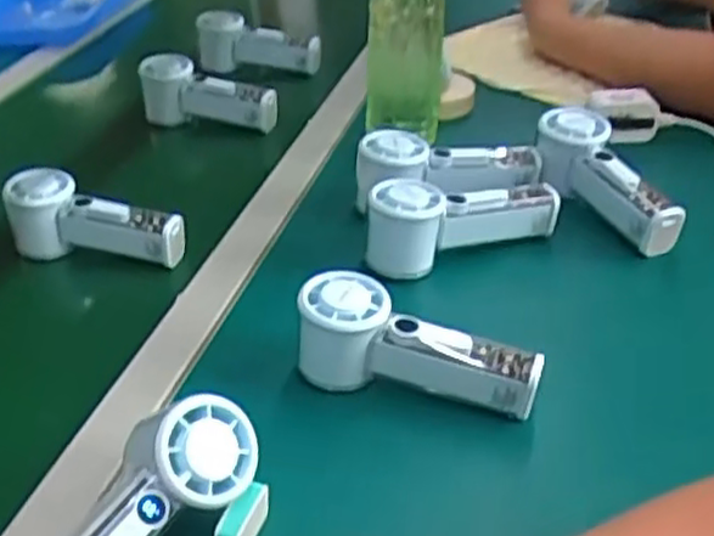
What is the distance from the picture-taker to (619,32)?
997 millimetres

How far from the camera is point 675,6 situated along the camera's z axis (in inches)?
44.76

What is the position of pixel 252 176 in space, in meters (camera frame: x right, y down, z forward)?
(-0.121, -0.103, 0.969)

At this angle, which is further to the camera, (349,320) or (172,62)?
(172,62)

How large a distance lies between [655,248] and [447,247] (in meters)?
0.155

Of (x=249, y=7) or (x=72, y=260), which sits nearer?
(x=72, y=260)

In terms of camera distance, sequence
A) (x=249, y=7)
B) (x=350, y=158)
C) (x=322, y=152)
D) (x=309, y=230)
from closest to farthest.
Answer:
(x=309, y=230)
(x=350, y=158)
(x=322, y=152)
(x=249, y=7)

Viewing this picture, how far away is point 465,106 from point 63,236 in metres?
0.452

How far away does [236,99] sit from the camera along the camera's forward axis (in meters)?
0.877

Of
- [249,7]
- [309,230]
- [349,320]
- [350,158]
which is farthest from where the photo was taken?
[249,7]

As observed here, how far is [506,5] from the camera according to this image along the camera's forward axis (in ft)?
4.273

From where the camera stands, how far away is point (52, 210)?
2.199 ft

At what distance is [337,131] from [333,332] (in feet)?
1.327

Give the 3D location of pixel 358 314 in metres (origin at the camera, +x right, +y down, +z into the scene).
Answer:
(0.000, 0.028, 0.517)

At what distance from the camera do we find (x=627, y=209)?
2.248 feet

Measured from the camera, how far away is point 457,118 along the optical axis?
914 mm

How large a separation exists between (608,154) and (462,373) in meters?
0.287

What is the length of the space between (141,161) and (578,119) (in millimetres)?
496

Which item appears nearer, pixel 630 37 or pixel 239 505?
pixel 239 505

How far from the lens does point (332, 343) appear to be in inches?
20.33

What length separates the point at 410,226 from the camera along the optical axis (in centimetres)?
62.3

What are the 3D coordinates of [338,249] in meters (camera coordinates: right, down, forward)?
(-0.015, -0.013, 0.657)

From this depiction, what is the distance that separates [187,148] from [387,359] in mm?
500
